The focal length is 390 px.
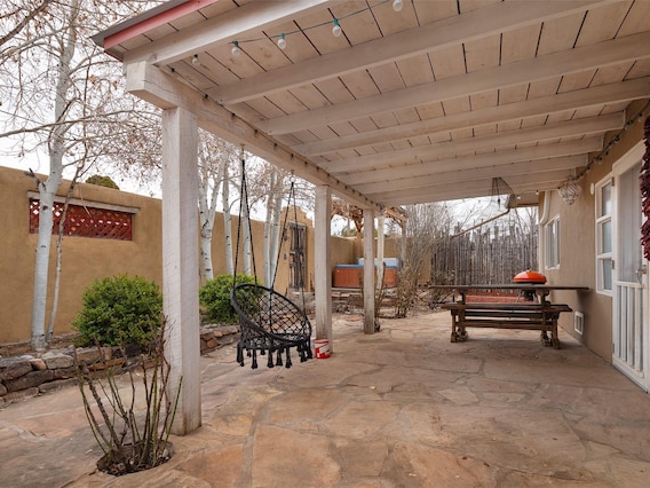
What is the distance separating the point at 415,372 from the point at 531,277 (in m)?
2.46

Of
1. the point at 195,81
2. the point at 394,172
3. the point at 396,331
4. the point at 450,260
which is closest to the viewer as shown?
the point at 195,81

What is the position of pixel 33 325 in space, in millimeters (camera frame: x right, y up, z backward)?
(-2914, -820, -4033)

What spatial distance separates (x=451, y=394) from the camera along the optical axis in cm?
314

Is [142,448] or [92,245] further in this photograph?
[92,245]

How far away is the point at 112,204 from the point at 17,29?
2.78 metres

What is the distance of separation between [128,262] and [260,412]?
3893mm

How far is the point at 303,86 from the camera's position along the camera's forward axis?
2.82 metres

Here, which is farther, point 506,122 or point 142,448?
point 506,122

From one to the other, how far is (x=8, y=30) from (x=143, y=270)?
3.33m

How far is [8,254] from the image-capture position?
14.4 feet

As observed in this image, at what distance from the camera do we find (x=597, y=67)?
91.0 inches

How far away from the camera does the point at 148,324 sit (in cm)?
418

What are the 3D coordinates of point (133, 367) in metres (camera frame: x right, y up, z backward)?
(-1.89, -1.22, -3.95)

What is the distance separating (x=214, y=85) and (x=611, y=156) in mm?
3777

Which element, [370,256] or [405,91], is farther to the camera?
[370,256]

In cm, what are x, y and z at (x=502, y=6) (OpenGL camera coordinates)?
(89, 118, -192)

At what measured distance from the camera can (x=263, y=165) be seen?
304 inches

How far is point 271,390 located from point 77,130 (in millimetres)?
3764

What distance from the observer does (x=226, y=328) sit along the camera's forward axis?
5.48m

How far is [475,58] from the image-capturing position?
245 centimetres

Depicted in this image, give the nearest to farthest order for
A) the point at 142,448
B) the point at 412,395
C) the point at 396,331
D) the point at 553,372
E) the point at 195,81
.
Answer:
the point at 142,448 < the point at 195,81 < the point at 412,395 < the point at 553,372 < the point at 396,331

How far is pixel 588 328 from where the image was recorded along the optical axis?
4.72 m
